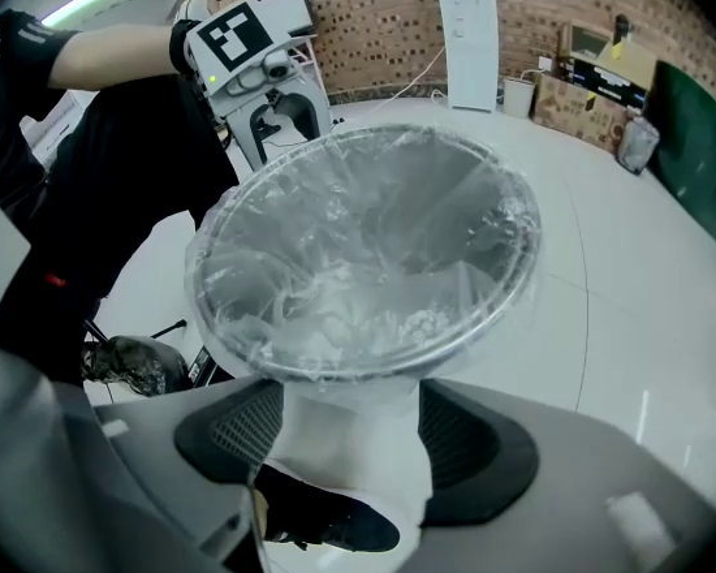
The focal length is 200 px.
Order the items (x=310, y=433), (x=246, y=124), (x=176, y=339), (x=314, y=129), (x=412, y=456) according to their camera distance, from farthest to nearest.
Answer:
(x=176, y=339), (x=310, y=433), (x=412, y=456), (x=314, y=129), (x=246, y=124)

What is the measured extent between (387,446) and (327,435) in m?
0.10

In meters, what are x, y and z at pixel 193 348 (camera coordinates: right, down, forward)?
(-0.474, 0.183, 0.452)

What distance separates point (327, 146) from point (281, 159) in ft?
0.18

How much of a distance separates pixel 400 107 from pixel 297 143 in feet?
2.58

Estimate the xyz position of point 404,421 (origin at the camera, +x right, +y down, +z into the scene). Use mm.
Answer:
(77, 220, 282)

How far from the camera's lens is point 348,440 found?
28.2cm

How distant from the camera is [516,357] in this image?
0.950 feet

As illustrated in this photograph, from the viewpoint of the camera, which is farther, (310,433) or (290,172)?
(310,433)

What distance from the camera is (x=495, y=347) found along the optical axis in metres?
0.31

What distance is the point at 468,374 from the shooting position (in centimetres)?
29.9

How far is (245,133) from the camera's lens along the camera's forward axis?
163 millimetres

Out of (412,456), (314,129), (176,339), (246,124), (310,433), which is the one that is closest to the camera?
(246,124)

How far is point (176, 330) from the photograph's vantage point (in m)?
0.50

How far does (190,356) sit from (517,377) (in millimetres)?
773

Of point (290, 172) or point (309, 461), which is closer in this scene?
point (290, 172)

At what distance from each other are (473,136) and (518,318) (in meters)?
0.87

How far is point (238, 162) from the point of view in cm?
122.8

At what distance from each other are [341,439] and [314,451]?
5.6cm

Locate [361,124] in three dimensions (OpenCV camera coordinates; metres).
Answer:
(0.029, -1.013, 1.018)

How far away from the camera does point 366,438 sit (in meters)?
0.28

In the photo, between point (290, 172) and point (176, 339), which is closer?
point (290, 172)

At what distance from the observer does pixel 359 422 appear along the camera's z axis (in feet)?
0.97
